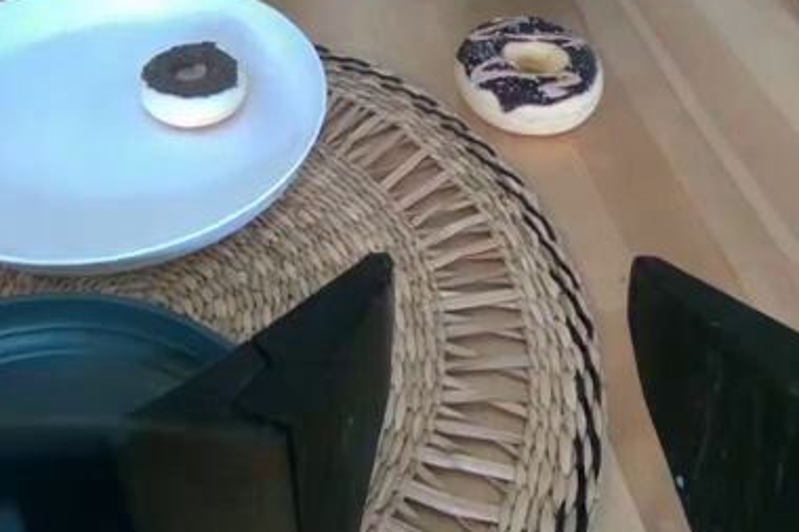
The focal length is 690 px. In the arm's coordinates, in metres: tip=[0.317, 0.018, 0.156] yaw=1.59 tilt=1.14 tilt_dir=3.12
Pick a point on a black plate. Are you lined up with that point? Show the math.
Black plate: at (36, 356)
Where the gripper would land if lowered vertically: below the image
Error right in the image ≈ -0.146 m
Error up in the image ≈ 0.061 m
Image right, in the arm's axes = (cos(yaw), sin(yaw)) = (cos(1.59), sin(1.59)) = (-0.019, 1.000)
Image up, in the arm's axes = (-sin(yaw), cos(yaw)) = (-1.000, -0.019)
Move = error right · image right + error up · image up = -0.146 · (-0.019, 1.000) + 0.061 · (-1.000, -0.019) = (-0.058, -0.147) m
Target = tip + move = (0.317, 0.018) + (-0.058, -0.147) = (0.259, -0.129) m
Length of the move = √((-0.058)² + (-0.147)²) = 0.158 m
Lined up (within 0.02 m)? 0.158 ≥ 0.02, so no
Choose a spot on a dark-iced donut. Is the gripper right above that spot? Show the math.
Dark-iced donut: at (194, 83)
Where the gripper would land if lowered vertically: below the image
Error right in the image ≈ -0.127 m
Error up in the image ≈ 0.204 m
Image right, in the arm's axes = (cos(yaw), sin(yaw)) = (cos(1.59), sin(1.59)) = (-0.019, 1.000)
Image up, in the arm's axes = (-sin(yaw), cos(yaw)) = (-1.000, -0.019)
Move = error right · image right + error up · image up = -0.127 · (-0.019, 1.000) + 0.204 · (-1.000, -0.019) = (-0.202, -0.131) m
Target = tip + move = (0.317, 0.018) + (-0.202, -0.131) = (0.115, -0.113) m
Length of the move = √((-0.202)² + (-0.131)²) = 0.241 m
Lined up (within 0.02 m)? 0.241 ≥ 0.02, so no
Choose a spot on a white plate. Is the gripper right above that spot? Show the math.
White plate: at (30, 171)
Where the gripper would land if lowered vertically: below the image
Error right in the image ≈ -0.193 m
Error up in the image ≈ 0.159 m
Image right, in the arm's axes = (cos(yaw), sin(yaw)) = (cos(1.59), sin(1.59)) = (-0.019, 1.000)
Image up, in the arm's axes = (-sin(yaw), cos(yaw)) = (-1.000, -0.019)
Move = error right · image right + error up · image up = -0.193 · (-0.019, 1.000) + 0.159 · (-1.000, -0.019) = (-0.155, -0.196) m
Target = tip + move = (0.317, 0.018) + (-0.155, -0.196) = (0.162, -0.178) m
Length of the move = √((-0.155)² + (-0.196)²) = 0.250 m
Lined up (within 0.02 m)? 0.250 ≥ 0.02, so no
